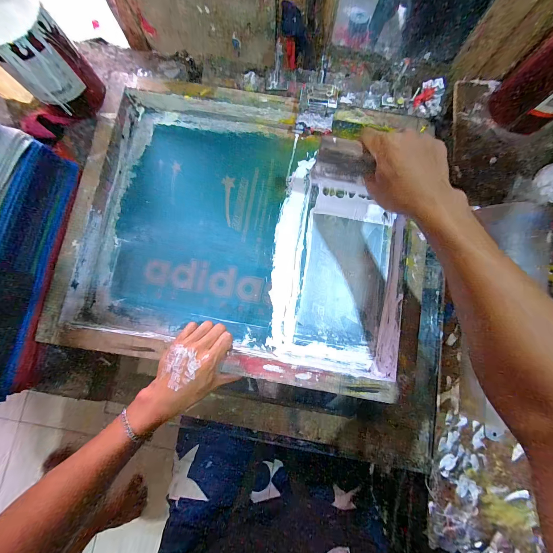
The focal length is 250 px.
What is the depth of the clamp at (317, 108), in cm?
41.4
